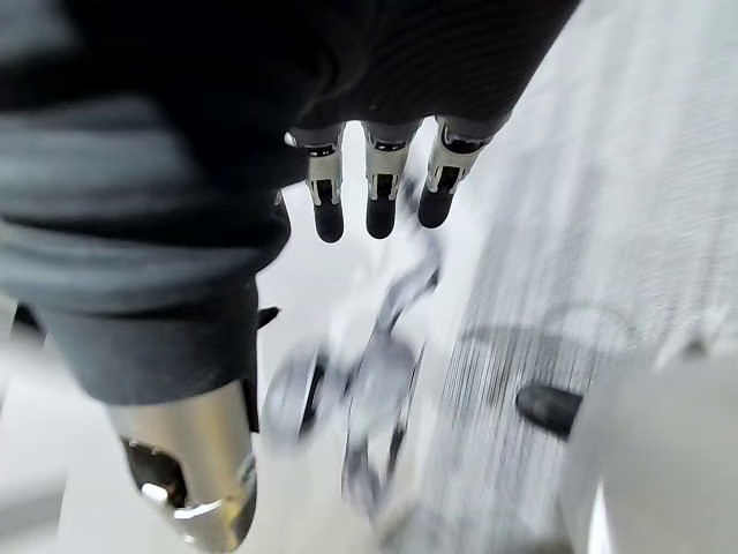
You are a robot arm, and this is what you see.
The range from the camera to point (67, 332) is 0.051 meters.
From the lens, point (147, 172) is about 0.041 meters away.
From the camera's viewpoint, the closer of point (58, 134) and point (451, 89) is point (58, 134).
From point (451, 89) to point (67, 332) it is 0.084 meters.
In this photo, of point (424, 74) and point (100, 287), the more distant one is point (424, 74).
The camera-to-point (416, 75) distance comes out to 0.070 meters.
